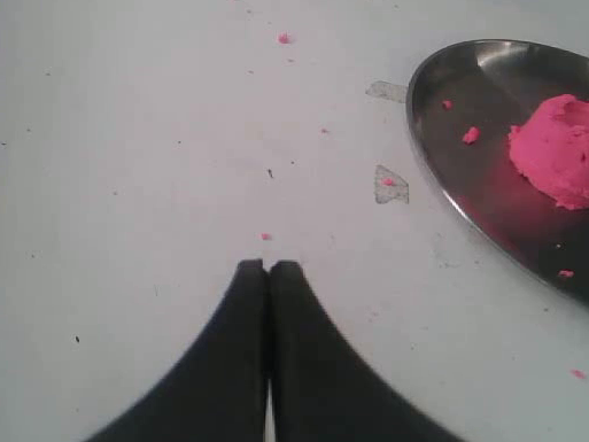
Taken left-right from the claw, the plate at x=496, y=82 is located 17.6 cm right.
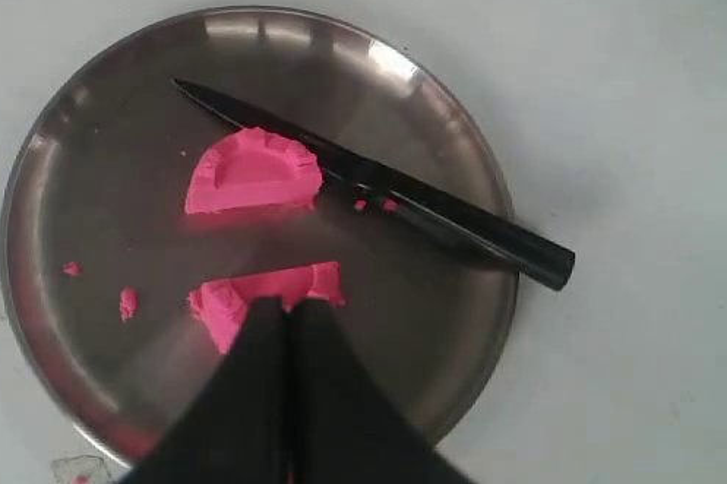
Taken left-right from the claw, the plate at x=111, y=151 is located 9.2 cm left.
